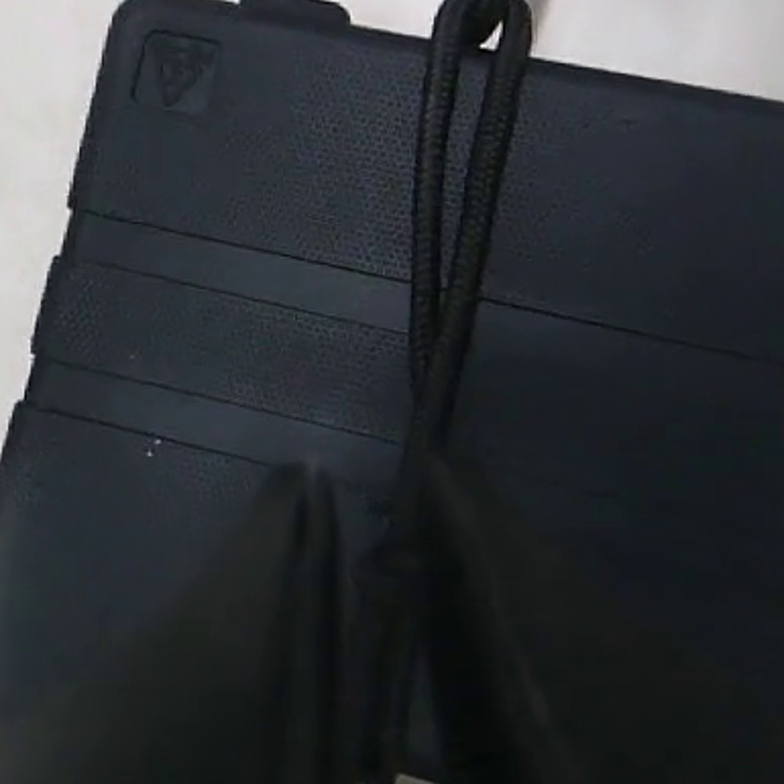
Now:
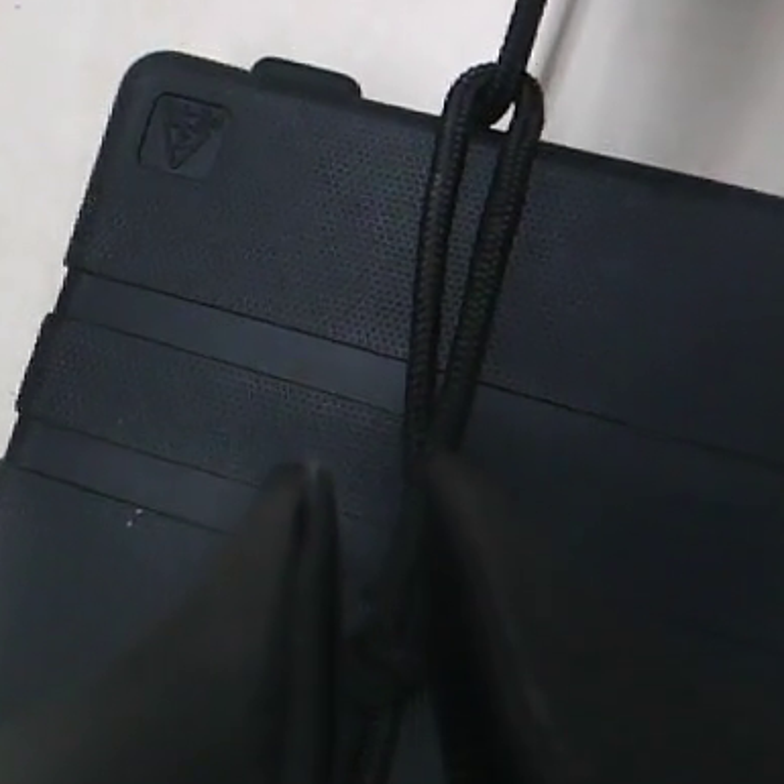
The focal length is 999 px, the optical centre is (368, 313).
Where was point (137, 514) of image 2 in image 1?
[156, 444]
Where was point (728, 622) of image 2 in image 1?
[730, 515]
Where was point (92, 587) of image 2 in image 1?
[118, 516]
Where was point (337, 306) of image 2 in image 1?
[337, 233]
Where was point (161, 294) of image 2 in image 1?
[165, 231]
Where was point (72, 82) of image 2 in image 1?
[61, 25]
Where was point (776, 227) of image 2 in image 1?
[768, 129]
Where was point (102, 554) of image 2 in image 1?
[126, 485]
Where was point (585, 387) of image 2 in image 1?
[584, 299]
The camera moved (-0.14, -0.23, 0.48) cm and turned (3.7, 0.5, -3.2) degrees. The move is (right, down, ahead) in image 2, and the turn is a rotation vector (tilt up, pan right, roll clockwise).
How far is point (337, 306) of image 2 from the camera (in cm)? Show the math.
Match in image 1: (337, 233)
Lens distortion: small
Without the rotation = (337, 233) rotated by (-3.7, -0.5, 3.2) degrees = (331, 296)
Disparity in y = 296 - 306 = -10 px
Pixels from centre = 296 - 313 = -17 px
Depth = (focal length * move down - pixels from centre * move ahead) / disparity = (999 * (-0.23) - (-17) * 0.48) / (-10) = (-229.77 - (-8.16)) / (-10) = -221.61 / (-10) = 22.2 cm
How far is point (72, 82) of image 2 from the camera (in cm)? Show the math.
Match in image 1: (61, 25)
Lens distortion: small
Without the rotation = (61, 25) rotated by (-3.7, -0.5, 3.2) degrees = (71, 76)
Disparity in y = 76 - 82 = -6 px, too small to triangulate
Depth by eye: about 33.0 cm
